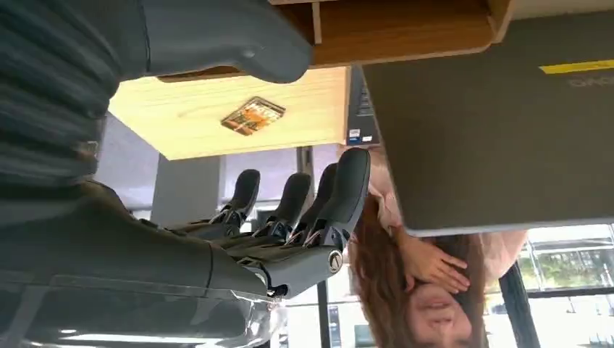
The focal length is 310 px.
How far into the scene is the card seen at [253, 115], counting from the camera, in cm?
~47.2 cm.
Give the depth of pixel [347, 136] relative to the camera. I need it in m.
~0.535 m.
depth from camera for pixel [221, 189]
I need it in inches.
~42.9 in.
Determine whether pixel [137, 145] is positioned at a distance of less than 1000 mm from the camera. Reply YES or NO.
NO.
